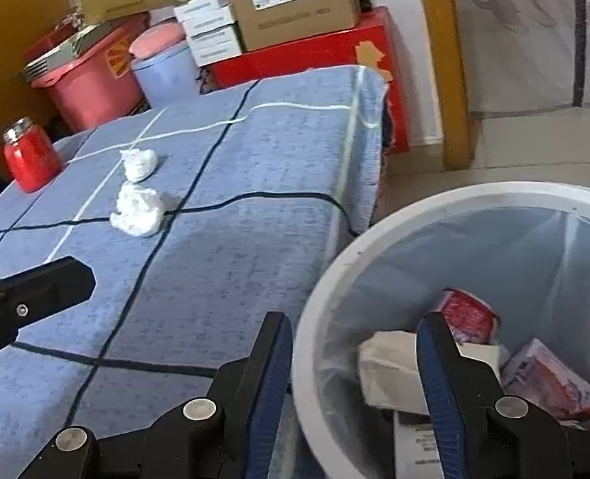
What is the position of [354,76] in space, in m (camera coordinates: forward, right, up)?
(0.513, 0.071, 0.202)

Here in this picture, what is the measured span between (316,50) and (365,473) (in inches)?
32.55

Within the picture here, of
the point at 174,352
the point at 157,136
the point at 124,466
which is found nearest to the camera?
the point at 124,466

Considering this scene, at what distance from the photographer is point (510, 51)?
3.668 ft

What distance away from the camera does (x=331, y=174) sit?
0.370 m

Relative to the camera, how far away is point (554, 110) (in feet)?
3.951

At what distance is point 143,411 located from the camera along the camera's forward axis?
236 millimetres

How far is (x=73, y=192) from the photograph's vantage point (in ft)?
1.705

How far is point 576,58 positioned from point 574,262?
117.0 cm

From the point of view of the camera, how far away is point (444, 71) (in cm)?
96.2

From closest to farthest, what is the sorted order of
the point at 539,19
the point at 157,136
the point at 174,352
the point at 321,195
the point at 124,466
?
the point at 124,466 → the point at 174,352 → the point at 321,195 → the point at 157,136 → the point at 539,19

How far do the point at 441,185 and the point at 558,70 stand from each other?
56.7cm

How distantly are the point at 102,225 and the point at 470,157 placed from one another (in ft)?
3.343

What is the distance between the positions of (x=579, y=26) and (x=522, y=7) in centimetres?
19.1

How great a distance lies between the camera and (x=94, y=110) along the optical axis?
0.954 metres

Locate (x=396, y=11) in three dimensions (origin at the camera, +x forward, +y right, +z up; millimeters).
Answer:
(895, 223, 527)

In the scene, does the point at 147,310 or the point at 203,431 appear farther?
the point at 147,310

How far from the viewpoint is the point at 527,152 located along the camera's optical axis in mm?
1108

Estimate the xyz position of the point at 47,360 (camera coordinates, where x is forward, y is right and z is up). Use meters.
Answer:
(0.298, -0.198, -0.096)

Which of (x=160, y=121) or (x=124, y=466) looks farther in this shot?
(x=160, y=121)

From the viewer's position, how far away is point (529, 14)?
1.012 m

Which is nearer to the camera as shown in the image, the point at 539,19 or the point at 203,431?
the point at 203,431

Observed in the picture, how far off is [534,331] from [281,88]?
1.302 ft
